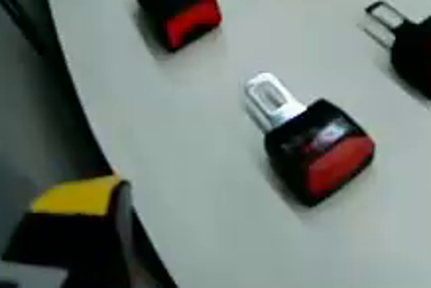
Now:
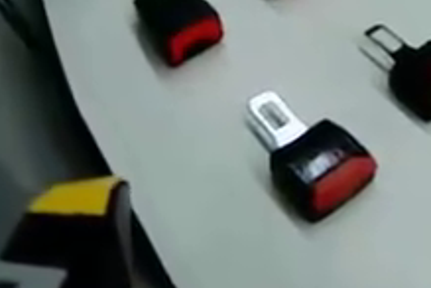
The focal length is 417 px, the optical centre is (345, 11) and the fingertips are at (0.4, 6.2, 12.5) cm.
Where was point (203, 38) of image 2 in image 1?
[201, 22]
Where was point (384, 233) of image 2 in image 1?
[385, 217]
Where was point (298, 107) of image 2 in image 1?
[295, 87]
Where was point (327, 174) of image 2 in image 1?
[323, 155]
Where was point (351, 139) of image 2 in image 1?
[347, 118]
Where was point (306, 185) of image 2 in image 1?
[301, 167]
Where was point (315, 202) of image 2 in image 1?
[311, 185]
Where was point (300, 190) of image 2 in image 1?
[295, 172]
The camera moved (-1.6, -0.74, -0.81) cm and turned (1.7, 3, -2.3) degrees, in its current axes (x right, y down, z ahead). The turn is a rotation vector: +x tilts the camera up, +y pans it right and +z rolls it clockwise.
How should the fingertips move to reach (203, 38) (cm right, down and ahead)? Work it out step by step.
In image 1: (201, 22)
Lens distortion: small
Without the rotation = (201, 22) rotated by (-1.7, -3, 2.3) degrees = (175, 28)
Parallax in x = 175 - 203 = -28 px
Pixels from centre = 175 - 345 = -170 px
Depth = (focal length * move right - pixels from centre * move ahead) / parallax = (417 * (-1.6) - (-170) * (-0.81)) / (-28) = (-667.2 - 137.7) / (-28) = -804.9 / (-28) = 28.7 cm
Right of the camera: about -10.2 cm
Down from the camera: about 2.0 cm
Offset = (right, down, depth) - fingertips = (-10.2, 2.0, 28.7) - (0.4, 6.2, 12.5) = (-10.6, -4.2, 16.2) cm
If I closed now, would that point be between the fingertips? no
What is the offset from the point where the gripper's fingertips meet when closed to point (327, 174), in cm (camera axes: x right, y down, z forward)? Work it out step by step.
In image 1: (323, 155)
Lens distortion: noticeable, but triangulation still works here
Without the rotation = (323, 155) rotated by (-1.7, -3, 2.3) degrees = (295, 168)
Parallax in x = 295 - 327 = -32 px
Pixels from centre = 295 - 345 = -50 px
Depth = (focal length * move right - pixels from centre * move ahead) / parallax = (417 * (-1.6) - (-50) * (-0.81)) / (-32) = (-667.2 - 40.5) / (-32) = -707.7 / (-32) = 22.1 cm
Right of the camera: about -1.0 cm
Down from the camera: about 9.1 cm
Offset = (right, down, depth) - fingertips = (-1.0, 9.1, 22.1) - (0.4, 6.2, 12.5) = (-1.4, 2.9, 9.6) cm
If I closed now, would that point be between the fingertips? no
